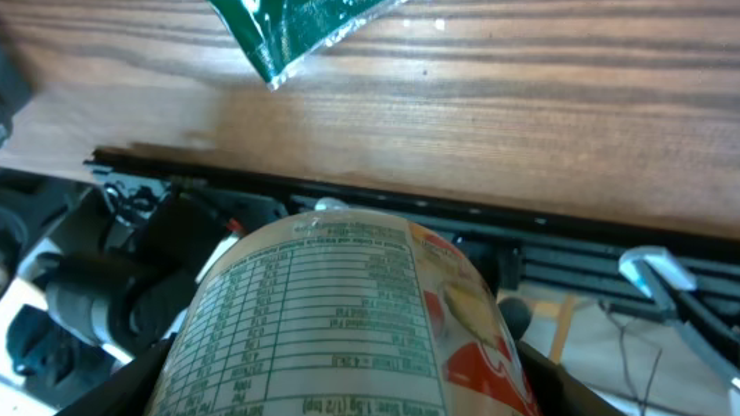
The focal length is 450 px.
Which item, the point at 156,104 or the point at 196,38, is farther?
the point at 156,104

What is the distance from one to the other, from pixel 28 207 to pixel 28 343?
0.915 metres

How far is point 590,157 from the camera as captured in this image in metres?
0.250

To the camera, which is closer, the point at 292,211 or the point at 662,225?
the point at 662,225

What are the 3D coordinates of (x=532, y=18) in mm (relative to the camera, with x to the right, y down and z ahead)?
(73, -85, 204)

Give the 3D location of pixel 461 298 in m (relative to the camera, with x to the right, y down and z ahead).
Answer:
(0.016, 0.016, 0.080)

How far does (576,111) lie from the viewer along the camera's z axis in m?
0.232

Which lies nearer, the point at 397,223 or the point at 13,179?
the point at 397,223

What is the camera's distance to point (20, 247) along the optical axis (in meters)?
1.601

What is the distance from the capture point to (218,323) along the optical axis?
0.244ft

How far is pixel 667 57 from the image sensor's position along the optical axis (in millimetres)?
198

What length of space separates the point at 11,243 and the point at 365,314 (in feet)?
6.672

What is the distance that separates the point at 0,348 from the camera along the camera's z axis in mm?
2116

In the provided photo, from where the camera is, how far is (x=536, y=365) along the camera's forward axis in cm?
8.2

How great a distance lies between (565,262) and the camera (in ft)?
0.962

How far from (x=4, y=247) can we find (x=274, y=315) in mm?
2023

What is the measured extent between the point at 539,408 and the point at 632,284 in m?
0.247

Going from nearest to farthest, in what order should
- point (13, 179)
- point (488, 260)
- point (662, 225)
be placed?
point (662, 225) → point (488, 260) → point (13, 179)

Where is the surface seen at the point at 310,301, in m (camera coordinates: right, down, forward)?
(-0.010, 0.015, 0.072)

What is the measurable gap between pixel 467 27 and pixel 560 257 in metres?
0.158

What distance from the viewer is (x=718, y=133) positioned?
0.712 ft

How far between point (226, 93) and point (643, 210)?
0.901 feet

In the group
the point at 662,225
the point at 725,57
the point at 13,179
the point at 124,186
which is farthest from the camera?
the point at 13,179
